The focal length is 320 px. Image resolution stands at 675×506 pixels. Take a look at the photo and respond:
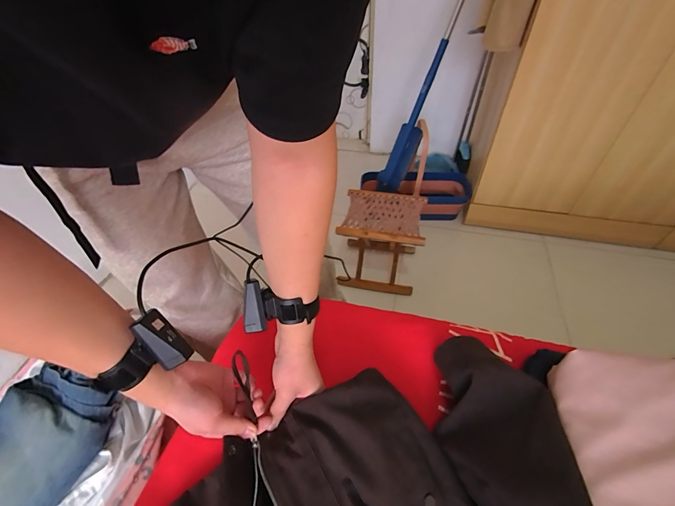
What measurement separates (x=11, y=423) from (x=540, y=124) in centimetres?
149.3

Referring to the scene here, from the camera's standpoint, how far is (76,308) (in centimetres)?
32.5

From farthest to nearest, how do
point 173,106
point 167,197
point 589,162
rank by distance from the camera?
point 589,162
point 167,197
point 173,106

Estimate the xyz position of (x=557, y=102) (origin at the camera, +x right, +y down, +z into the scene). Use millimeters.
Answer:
(683, -467, 983)

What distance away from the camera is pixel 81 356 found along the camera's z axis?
1.076 feet

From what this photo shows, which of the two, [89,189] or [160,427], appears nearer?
[89,189]

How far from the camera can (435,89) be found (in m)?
1.614

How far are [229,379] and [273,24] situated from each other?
43.5 centimetres

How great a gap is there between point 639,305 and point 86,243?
1744 mm

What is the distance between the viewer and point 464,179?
151.3 centimetres

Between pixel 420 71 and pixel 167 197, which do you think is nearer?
pixel 167 197

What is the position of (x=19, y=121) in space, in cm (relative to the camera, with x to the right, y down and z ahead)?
(-21.5, -8.9, 21.4)

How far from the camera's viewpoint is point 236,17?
0.642ft

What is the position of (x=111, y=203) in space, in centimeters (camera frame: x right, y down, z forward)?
(-35.1, -7.7, 49.3)

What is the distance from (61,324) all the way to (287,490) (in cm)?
31.4

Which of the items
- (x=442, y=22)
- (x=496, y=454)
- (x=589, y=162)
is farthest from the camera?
(x=442, y=22)

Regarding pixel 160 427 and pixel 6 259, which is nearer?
pixel 6 259

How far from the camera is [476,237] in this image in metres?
1.422

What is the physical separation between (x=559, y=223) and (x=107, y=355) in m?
1.591

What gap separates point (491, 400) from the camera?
45.4cm

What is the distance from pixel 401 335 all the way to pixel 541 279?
91.3 centimetres

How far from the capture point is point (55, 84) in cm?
21.4

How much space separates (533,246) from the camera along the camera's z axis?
1326 millimetres
